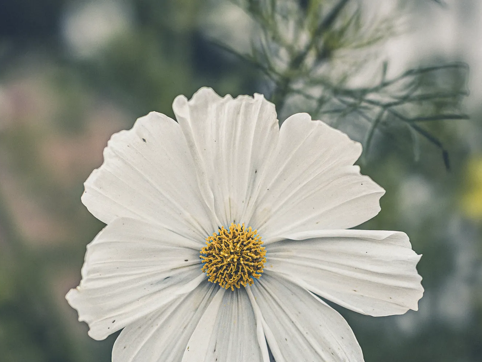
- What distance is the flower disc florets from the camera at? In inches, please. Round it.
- Estimated at 6 inches.
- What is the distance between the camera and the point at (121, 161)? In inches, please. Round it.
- It's 5 inches away.
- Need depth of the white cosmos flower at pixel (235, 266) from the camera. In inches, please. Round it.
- The white cosmos flower at pixel (235, 266) sits about 6 inches away.
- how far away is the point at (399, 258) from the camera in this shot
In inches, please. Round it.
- That's 5 inches.
